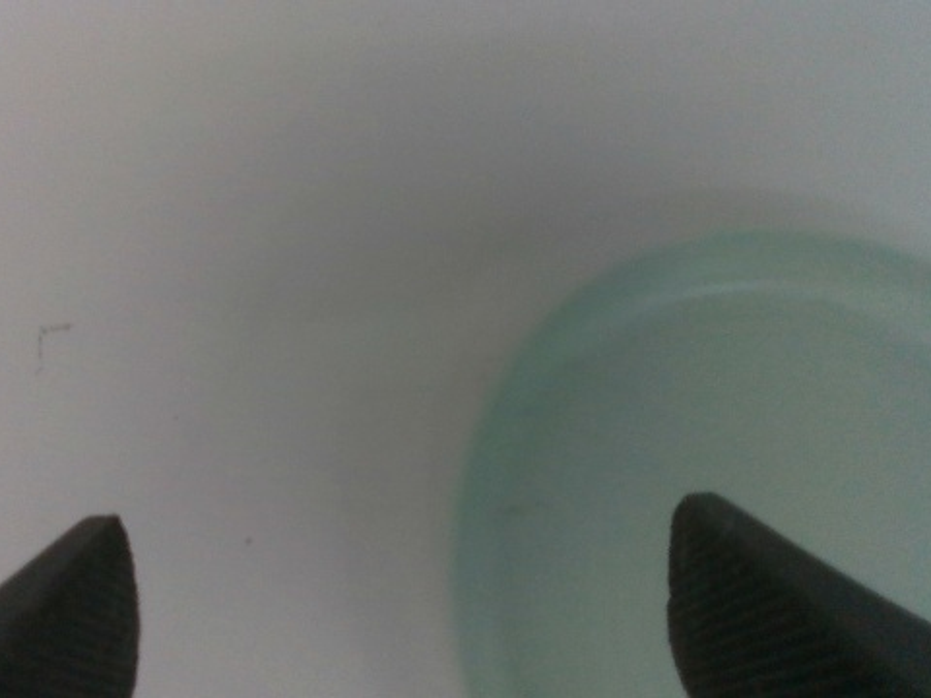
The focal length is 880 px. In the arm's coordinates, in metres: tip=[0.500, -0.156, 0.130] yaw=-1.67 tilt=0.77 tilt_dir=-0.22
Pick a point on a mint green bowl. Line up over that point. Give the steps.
Mint green bowl: pixel (730, 437)
Spot straight below the gripper: (370, 621)
Offset right in the picture ≈ 0.090 m
Offset up in the picture ≈ 0.041 m
Picture right, in the arm's axes = (cos(yaw), sin(yaw)) = (cos(-1.67), sin(-1.67)) = (-0.099, -0.995)
Picture up, in the arm's axes = (-sin(yaw), cos(yaw)) = (0.995, -0.099)
Move = offset right × picture right + offset up × picture up = 0.090 × (-0.099, -0.995) + 0.041 × (0.995, -0.099) = (0.032, -0.094) m
Goal = tip + move = (0.500, -0.156) + (0.032, -0.094) = (0.532, -0.250) m
Length of the move = √(0.032² + (-0.094)²) = 0.099 m
Lined up already (within 0.02 m)? 0.099 ≥ 0.02, so no
